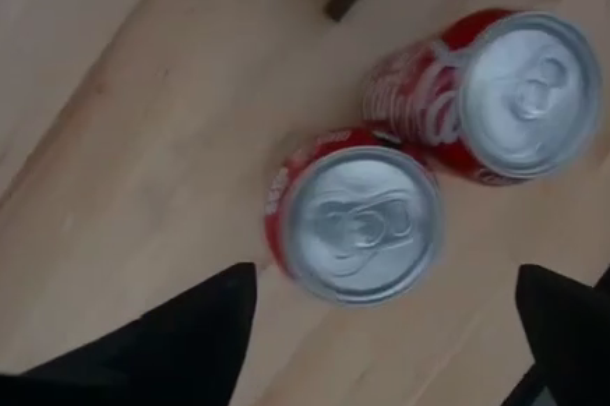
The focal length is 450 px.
the red canned beverage at (483, 94) side relative to gripper (left/right): right
the red canned beverage at (483, 94) vertical alignment error from the tool axis, hand camera (cm; positive means down): -3.9
